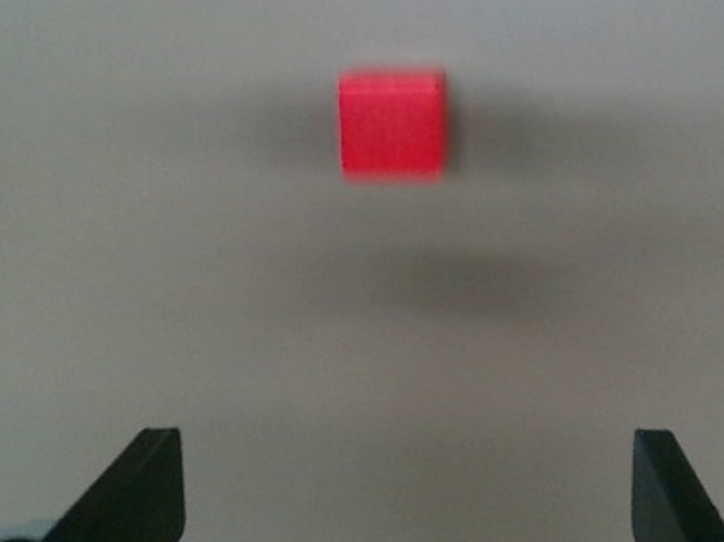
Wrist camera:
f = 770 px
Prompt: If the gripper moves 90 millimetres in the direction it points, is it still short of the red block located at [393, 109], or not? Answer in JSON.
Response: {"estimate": true}

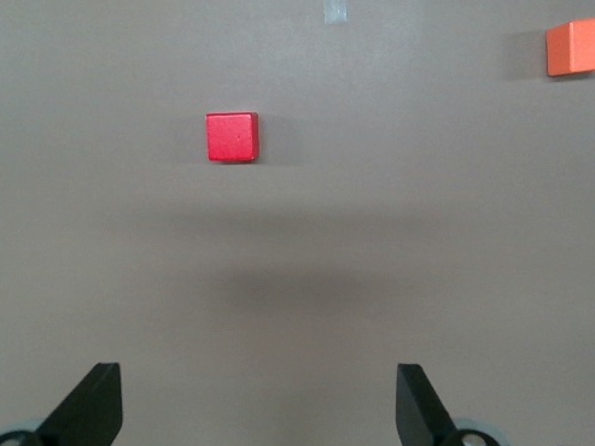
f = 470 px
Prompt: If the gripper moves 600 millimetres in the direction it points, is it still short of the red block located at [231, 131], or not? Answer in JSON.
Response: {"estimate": false}

